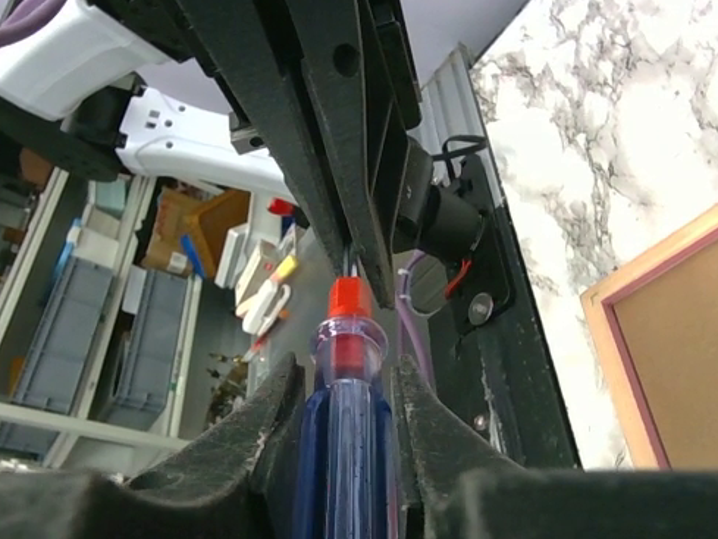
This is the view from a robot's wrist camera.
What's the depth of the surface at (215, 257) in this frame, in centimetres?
244.2 cm from the camera.
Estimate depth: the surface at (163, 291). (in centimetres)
Around 240.7 cm.
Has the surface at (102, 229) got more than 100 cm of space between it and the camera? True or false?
true
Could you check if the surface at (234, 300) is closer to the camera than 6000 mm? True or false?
true
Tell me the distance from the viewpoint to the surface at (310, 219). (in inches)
About 7.5 in.
